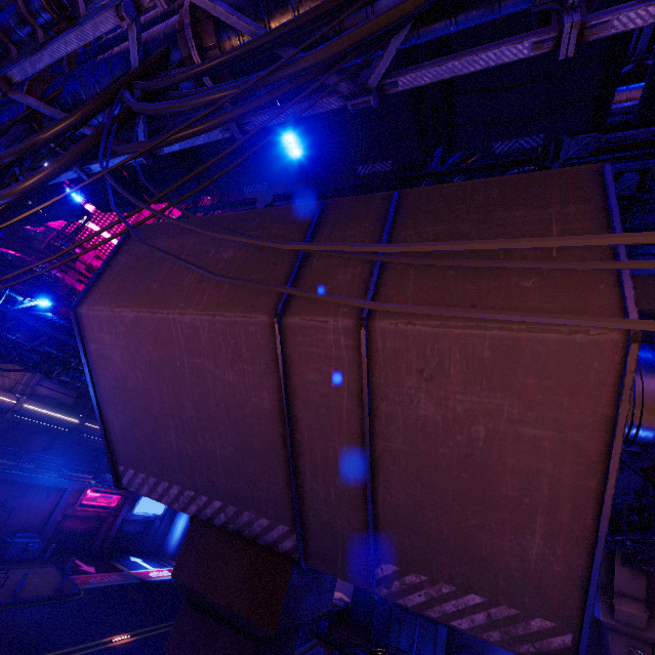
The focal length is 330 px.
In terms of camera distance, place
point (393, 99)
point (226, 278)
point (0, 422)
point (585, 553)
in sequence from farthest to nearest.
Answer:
point (0, 422) > point (393, 99) > point (585, 553) > point (226, 278)

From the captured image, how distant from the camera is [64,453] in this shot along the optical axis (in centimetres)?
2927

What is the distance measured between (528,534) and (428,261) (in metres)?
4.40

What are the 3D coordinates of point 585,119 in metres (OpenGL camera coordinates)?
(6.84, 5.51, -8.68)

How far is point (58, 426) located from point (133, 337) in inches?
1162

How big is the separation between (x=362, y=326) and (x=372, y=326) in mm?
141

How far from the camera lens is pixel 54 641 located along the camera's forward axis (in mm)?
14803

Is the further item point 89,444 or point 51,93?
point 89,444

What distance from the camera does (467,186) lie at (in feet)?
17.0

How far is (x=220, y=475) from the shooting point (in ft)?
22.2

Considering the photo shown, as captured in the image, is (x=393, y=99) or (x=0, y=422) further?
(x=0, y=422)

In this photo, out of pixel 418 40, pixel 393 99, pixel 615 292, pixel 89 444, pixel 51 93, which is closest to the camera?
pixel 615 292

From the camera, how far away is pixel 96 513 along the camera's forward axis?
26.5 m

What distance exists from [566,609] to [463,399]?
10.1 feet

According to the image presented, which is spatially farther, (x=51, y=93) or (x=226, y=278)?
(x=51, y=93)

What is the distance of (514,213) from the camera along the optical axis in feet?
15.0

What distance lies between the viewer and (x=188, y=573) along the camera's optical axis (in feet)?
22.8

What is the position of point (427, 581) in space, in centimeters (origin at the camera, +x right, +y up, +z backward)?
(157, -397, -512)

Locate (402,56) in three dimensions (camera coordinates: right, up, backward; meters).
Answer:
(1.96, 7.08, -8.59)

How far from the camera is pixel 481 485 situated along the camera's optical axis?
172 inches

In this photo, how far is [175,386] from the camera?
672 centimetres

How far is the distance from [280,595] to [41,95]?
11405 millimetres

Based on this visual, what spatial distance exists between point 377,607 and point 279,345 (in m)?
30.5
